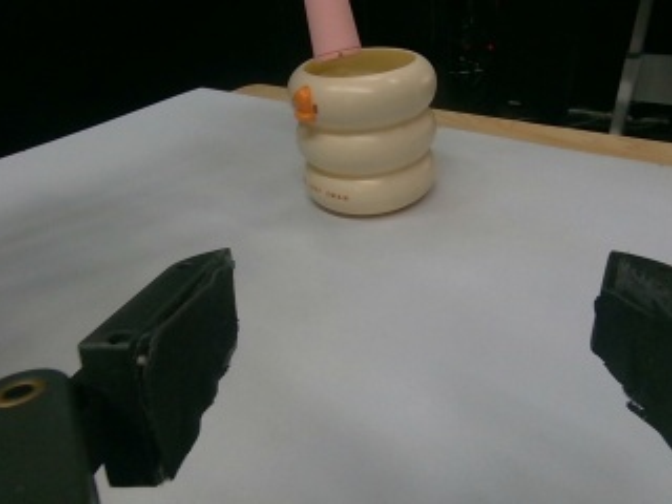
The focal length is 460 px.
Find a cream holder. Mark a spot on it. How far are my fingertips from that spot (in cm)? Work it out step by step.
Where the fingertips would meet: pixel (405, 278), depth ~ 11.2 cm
Cream holder: pixel (362, 95), depth ~ 27.9 cm
Forward = object depth - fingertip depth = 27.9 - 11.2 = 16.7 cm
Right of the fingertips ~ -1.3 cm
Down from the fingertips ~ -10.2 cm
Distance = sqrt(forward**2 + right**2 + down**2) = sqrt(16.7**2 + (-1.3)**2 + (-10.2)**2) = 19.6 cm
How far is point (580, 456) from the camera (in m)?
0.18
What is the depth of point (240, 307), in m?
0.27
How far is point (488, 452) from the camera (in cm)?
18.1
